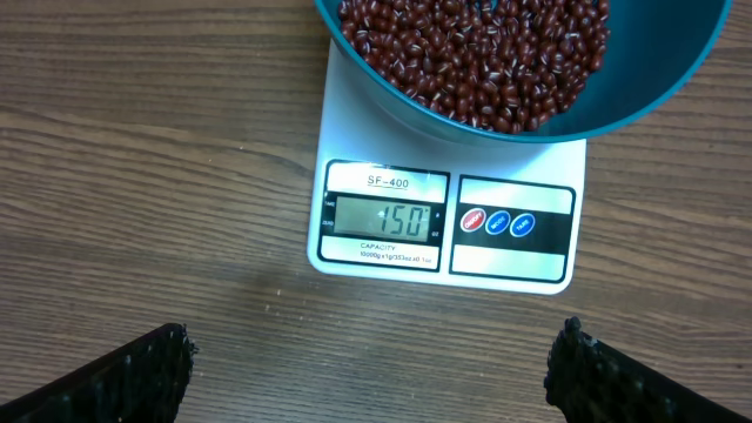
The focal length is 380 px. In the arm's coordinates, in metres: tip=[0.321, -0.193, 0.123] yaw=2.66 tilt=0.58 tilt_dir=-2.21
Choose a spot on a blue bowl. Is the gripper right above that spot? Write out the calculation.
Blue bowl: at (664, 29)
Going straight down, the gripper lands at: (353, 295)
Gap right in the image ~ 0.128 m
Gap up in the image ~ 0.120 m
Image right, in the arm's axes = (cos(yaw), sin(yaw)) = (cos(2.66), sin(2.66)) = (-0.886, 0.463)
Image up, in the arm's axes = (-sin(yaw), cos(yaw)) = (-0.463, -0.886)
Move = gap right * image right + gap up * image up = 0.128 * (-0.886, 0.463) + 0.120 * (-0.463, -0.886) = (-0.169, -0.047) m
Goal = tip + move = (0.321, -0.193) + (-0.169, -0.047) = (0.152, -0.240) m
Distance to move = sqrt((-0.169)**2 + (-0.047)**2) = 0.175 m
Lined up (within 0.02 m)? 0.175 >= 0.02, so no
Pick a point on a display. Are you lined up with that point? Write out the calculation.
Display: at (371, 217)
Going straight down, the gripper lands at: (353, 295)
Gap right in the image ~ 0.009 m
Gap up in the image ~ 0.043 m
Image right, in the arm's axes = (cos(yaw), sin(yaw)) = (cos(2.66), sin(2.66)) = (-0.886, 0.463)
Image up, in the arm's axes = (-sin(yaw), cos(yaw)) = (-0.463, -0.886)
Move = gap right * image right + gap up * image up = 0.009 * (-0.886, 0.463) + 0.043 * (-0.463, -0.886) = (-0.028, -0.034) m
Goal = tip + move = (0.321, -0.193) + (-0.028, -0.034) = (0.293, -0.227) m
Distance to move = sqrt((-0.028)**2 + (-0.034)**2) = 0.044 m
Lined up (within 0.02 m)? 0.044 >= 0.02, so no
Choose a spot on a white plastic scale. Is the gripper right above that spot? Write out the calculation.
White plastic scale: at (440, 212)
Going straight down, the gripper lands at: (353, 295)
Gap right in the image ~ 0.047 m
Gap up in the image ~ 0.047 m
Image right, in the arm's axes = (cos(yaw), sin(yaw)) = (cos(2.66), sin(2.66)) = (-0.886, 0.463)
Image up, in the arm's axes = (-sin(yaw), cos(yaw)) = (-0.463, -0.886)
Move = gap right * image right + gap up * image up = 0.047 * (-0.886, 0.463) + 0.047 * (-0.463, -0.886) = (-0.063, -0.020) m
Goal = tip + move = (0.321, -0.193) + (-0.063, -0.020) = (0.258, -0.213) m
Distance to move = sqrt((-0.063)**2 + (-0.020)**2) = 0.066 m
Lined up (within 0.02 m)? 0.066 >= 0.02, so no
